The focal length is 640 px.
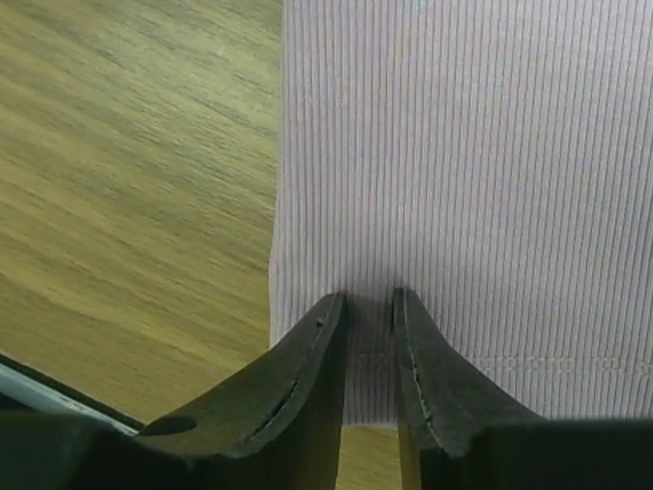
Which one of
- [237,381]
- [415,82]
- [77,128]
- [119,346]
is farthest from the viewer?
[119,346]

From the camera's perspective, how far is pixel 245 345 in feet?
0.541

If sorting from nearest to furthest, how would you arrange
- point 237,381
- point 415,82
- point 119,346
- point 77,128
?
1. point 237,381
2. point 415,82
3. point 77,128
4. point 119,346

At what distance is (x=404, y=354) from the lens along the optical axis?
0.343 feet

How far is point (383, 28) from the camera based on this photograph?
12.8 cm

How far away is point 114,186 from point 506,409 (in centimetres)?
11.2

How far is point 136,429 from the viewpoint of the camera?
184 millimetres

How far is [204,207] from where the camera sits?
0.501 ft

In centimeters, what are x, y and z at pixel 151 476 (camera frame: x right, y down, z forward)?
(-1.1, 1.5, 4.2)

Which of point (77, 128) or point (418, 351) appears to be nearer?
point (418, 351)

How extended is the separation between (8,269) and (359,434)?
0.332 ft

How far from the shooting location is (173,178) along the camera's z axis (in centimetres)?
15.2

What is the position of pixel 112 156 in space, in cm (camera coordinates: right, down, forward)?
(-5.0, -2.1, 15.3)

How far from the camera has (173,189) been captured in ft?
0.501

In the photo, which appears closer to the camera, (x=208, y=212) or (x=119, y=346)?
(x=208, y=212)

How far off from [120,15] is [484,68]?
0.259 feet

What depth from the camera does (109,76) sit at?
0.146 m

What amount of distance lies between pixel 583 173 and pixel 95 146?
4.39 inches

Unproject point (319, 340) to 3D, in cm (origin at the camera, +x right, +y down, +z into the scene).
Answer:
(-0.1, 1.7, 11.2)

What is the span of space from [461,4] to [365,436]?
0.109m

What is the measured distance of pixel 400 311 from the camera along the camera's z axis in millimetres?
129

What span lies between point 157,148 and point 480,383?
9.6 cm

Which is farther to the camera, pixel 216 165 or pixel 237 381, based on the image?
pixel 216 165
